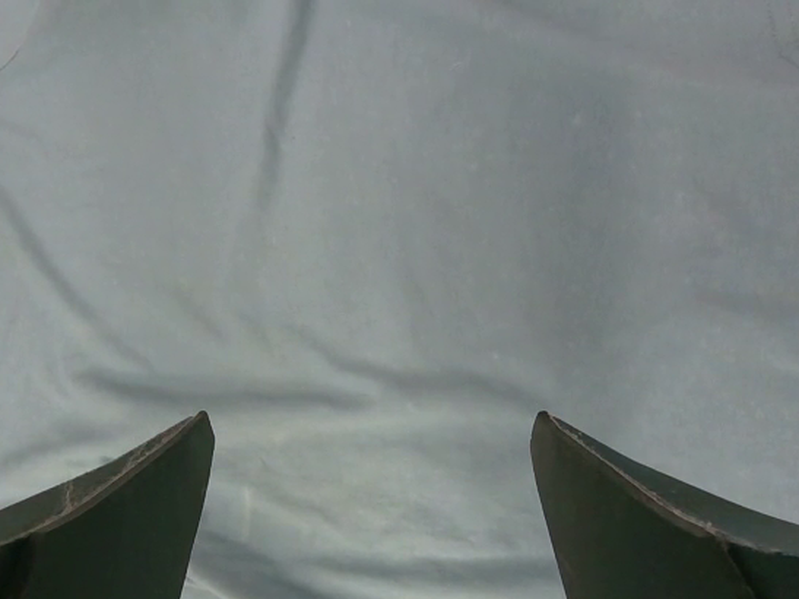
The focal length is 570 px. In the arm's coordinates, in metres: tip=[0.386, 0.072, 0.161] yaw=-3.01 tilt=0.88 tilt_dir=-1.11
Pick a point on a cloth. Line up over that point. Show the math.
Cloth: at (395, 263)
Spot straight below the gripper: (480, 380)
Gap right in the image ~ -0.044 m
Gap up in the image ~ 0.060 m
Image right, in the arm's axes = (cos(yaw), sin(yaw)) = (cos(-3.01), sin(-3.01)) = (-0.991, -0.131)
Image up, in the arm's axes = (-sin(yaw), cos(yaw)) = (0.131, -0.991)
Move = gap right * image right + gap up * image up = -0.044 * (-0.991, -0.131) + 0.060 * (0.131, -0.991) = (0.051, -0.054) m
Target = tip + move = (0.386, 0.072) + (0.051, -0.054) = (0.437, 0.018) m
Distance to move = sqrt(0.051**2 + (-0.054)**2) = 0.074 m
Lined up before the move (within 0.02 m)? 0.074 >= 0.02, so no
